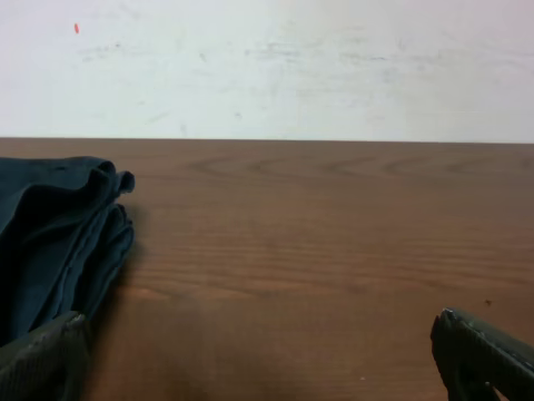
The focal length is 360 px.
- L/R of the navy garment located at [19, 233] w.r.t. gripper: left
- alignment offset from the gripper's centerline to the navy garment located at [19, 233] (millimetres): 145 left / 39 down
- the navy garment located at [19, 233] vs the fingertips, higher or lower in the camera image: higher
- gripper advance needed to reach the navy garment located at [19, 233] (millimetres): 112
